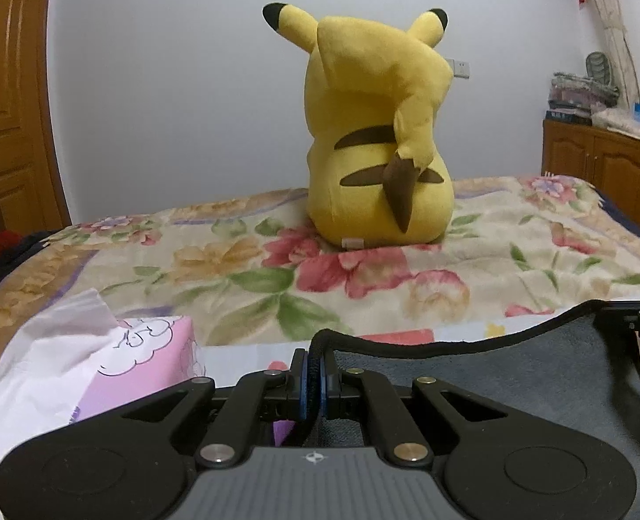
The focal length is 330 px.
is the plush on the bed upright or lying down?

upright

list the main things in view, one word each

plush, bedspread, wall, door, cabinet, tissues, cloth, gripper

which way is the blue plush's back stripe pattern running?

plush is yellow, not blue; stripes run across

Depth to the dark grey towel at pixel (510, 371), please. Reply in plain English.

Measured from the camera, the dark grey towel at pixel (510, 371) is 0.187 metres away.

